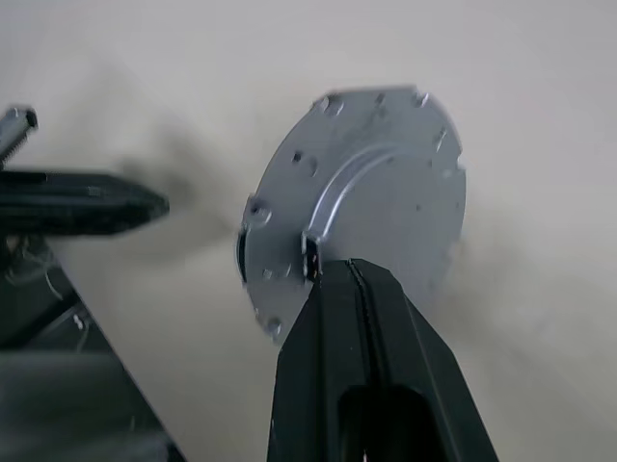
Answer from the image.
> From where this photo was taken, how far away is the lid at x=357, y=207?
about 4.0 inches
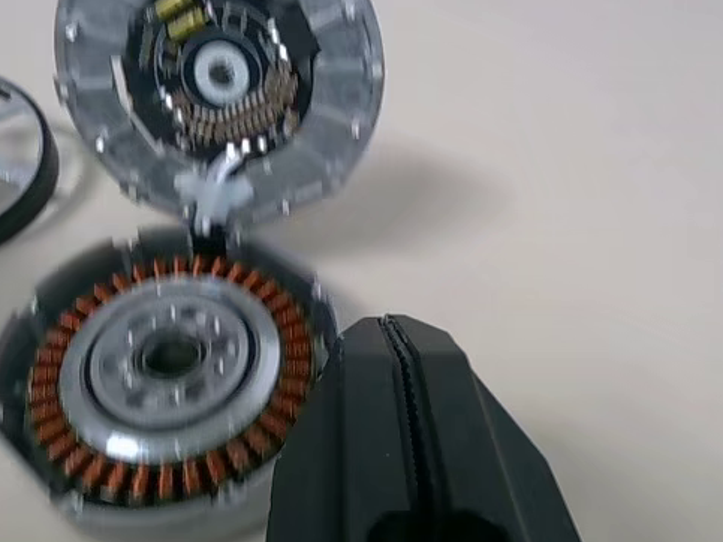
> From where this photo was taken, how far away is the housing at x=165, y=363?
about 6.1 inches
